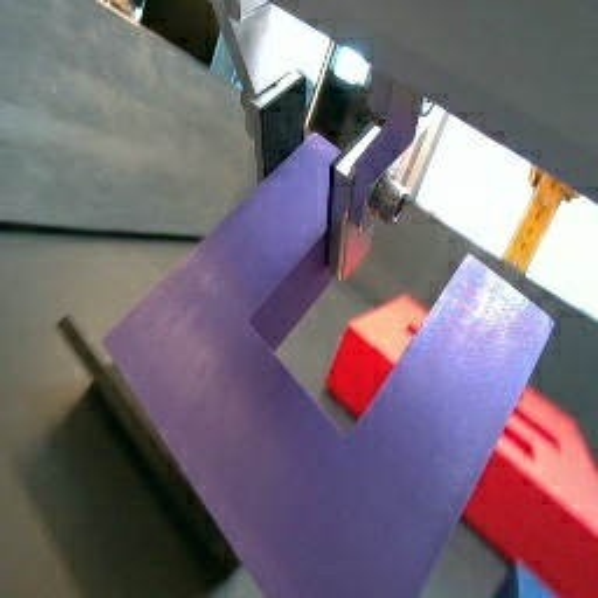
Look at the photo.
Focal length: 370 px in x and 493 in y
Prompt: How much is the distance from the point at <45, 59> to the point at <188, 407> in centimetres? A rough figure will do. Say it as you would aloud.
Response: Thirty-three centimetres

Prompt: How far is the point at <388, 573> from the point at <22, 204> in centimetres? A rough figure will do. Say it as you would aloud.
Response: Thirty-three centimetres

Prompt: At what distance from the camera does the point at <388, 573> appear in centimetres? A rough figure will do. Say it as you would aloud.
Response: Twelve centimetres

